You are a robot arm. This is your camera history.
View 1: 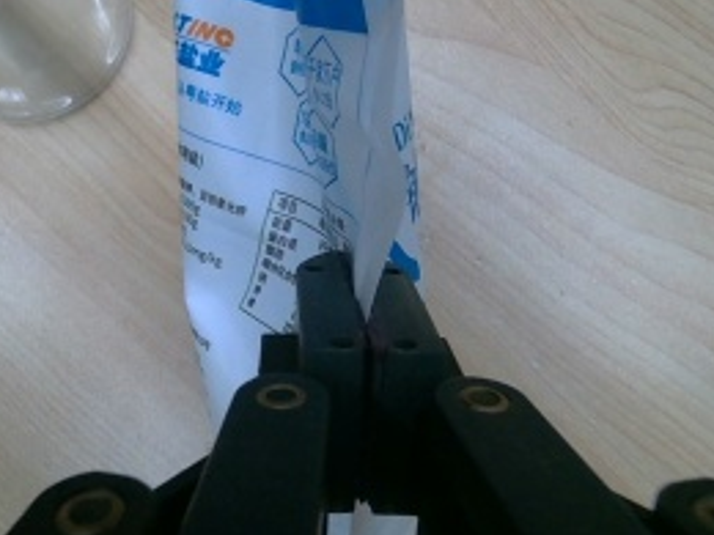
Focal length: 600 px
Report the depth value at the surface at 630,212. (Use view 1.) 23.4 cm
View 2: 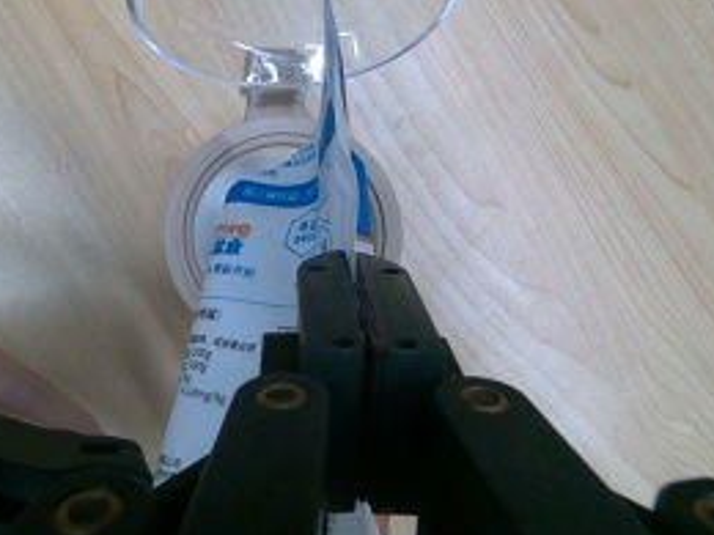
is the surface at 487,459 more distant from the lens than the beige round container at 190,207 no
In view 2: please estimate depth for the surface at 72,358 26.3 cm
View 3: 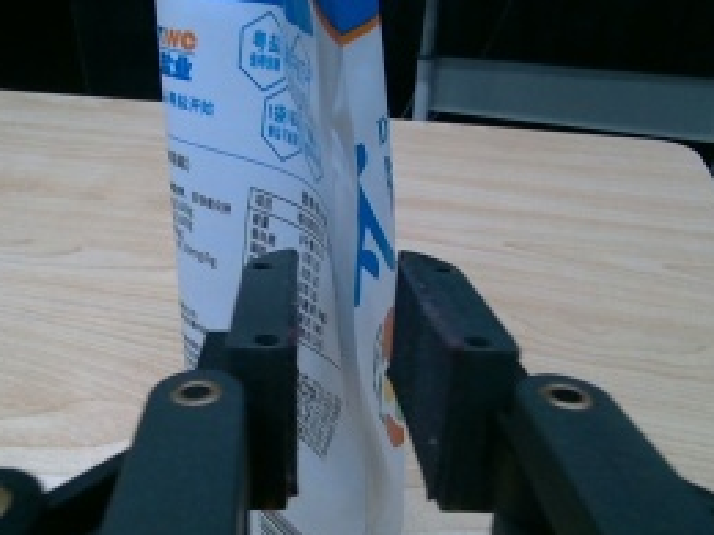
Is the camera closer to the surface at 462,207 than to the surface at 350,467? no
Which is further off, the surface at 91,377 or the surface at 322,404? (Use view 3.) the surface at 91,377
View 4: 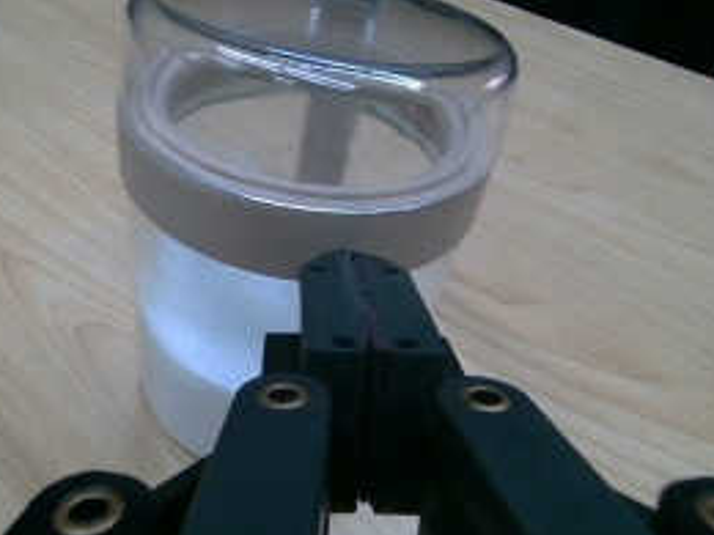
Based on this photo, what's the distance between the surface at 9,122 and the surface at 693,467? 29.9 cm
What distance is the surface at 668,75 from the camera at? 44.7 cm
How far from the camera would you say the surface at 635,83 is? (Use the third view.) 144.0 cm
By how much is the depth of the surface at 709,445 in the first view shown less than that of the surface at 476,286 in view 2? 7.4 cm
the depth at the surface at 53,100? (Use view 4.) 27.9 cm
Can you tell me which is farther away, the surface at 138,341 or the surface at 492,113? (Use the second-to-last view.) the surface at 492,113
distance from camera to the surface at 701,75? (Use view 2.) 33.7 cm
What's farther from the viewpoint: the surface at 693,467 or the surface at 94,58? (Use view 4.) the surface at 94,58
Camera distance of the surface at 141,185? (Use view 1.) 21.2 cm
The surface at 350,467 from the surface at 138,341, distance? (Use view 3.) 16.1 cm
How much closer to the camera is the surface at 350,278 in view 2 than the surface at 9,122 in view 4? 14.3 cm
